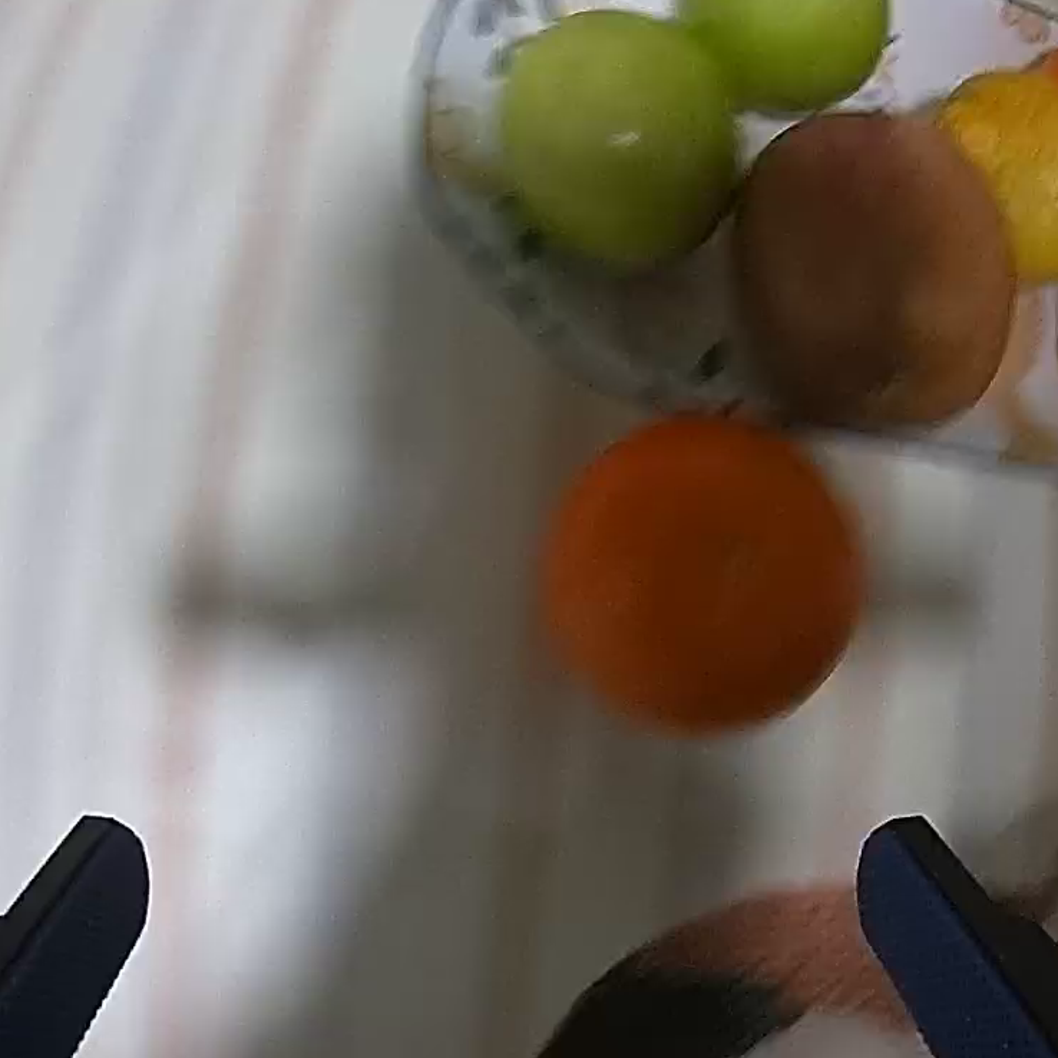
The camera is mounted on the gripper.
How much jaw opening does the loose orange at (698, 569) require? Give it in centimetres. 6.1 cm
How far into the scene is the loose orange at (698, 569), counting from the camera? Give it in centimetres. 15.2 cm
